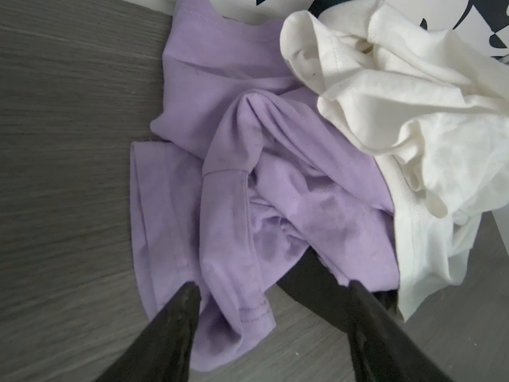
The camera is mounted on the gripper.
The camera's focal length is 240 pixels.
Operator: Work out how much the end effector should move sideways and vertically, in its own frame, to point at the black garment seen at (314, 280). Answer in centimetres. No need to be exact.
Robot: Right 4 cm, down 7 cm
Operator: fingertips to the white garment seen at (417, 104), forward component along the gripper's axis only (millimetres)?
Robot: About 107 mm
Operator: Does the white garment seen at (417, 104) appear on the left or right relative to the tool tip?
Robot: Right
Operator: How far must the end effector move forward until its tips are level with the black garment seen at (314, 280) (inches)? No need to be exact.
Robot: About 2 in
